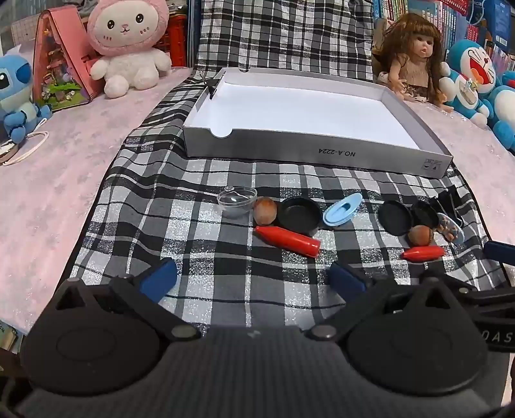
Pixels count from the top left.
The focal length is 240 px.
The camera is 14.0 centimeters above the table.
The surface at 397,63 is 7.2 centimeters above the table.
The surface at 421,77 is 5.9 centimeters above the table.
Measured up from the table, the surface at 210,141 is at 2.0 centimeters.
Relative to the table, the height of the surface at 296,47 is 5.9 centimeters.
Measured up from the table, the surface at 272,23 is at 11.0 centimeters.
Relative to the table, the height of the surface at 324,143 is 2.6 centimeters.
